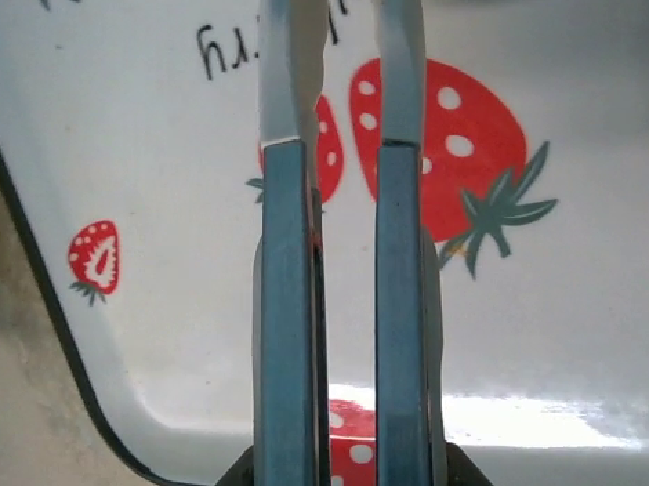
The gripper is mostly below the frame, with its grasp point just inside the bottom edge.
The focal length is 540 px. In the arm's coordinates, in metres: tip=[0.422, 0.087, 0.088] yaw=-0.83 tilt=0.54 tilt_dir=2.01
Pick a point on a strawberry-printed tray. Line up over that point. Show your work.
Strawberry-printed tray: at (599, 221)
Going straight down, the gripper lands at: (482, 324)
Offset right in the picture ≈ 0.027 m
Offset up in the picture ≈ 0.034 m
Picture right, in the arm's axes = (cos(yaw), sin(yaw)) = (cos(-0.83), sin(-0.83)) = (0.675, -0.738)
Picture up, in the arm's axes = (-sin(yaw), cos(yaw)) = (0.738, 0.675)
Move = offset right × picture right + offset up × picture up = 0.027 × (0.675, -0.738) + 0.034 × (0.738, 0.675) = (0.043, 0.003) m
New position = tip + move = (0.422, 0.087) + (0.043, 0.003) = (0.465, 0.090) m
Distance to move = √(0.043² + 0.003²) = 0.043 m
Lined up before the move (within 0.02 m)? 0.043 ≥ 0.02, so no
